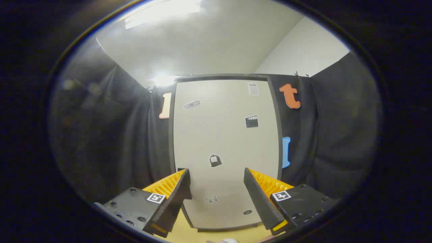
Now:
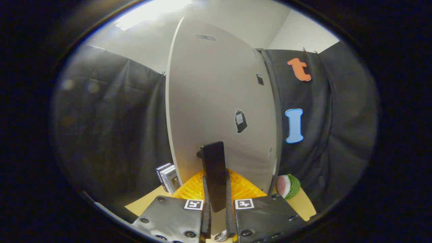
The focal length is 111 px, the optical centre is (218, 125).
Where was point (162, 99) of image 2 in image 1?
[143, 117]
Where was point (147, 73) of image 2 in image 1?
[131, 85]
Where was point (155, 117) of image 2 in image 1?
[134, 136]
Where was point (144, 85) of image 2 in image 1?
[126, 99]
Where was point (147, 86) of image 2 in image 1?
[129, 101]
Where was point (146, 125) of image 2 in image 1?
[125, 144]
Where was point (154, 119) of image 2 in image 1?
[134, 138]
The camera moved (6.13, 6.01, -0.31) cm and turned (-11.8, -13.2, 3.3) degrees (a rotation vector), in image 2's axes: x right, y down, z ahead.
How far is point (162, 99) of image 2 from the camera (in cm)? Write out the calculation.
Same point in image 1: (143, 117)
Lens distortion: too large to triangulate
Depth by eye: about 104.0 cm
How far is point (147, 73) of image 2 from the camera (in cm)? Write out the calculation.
Same point in image 1: (131, 85)
Lens distortion: too large to triangulate
Depth by eye: about 81.2 cm
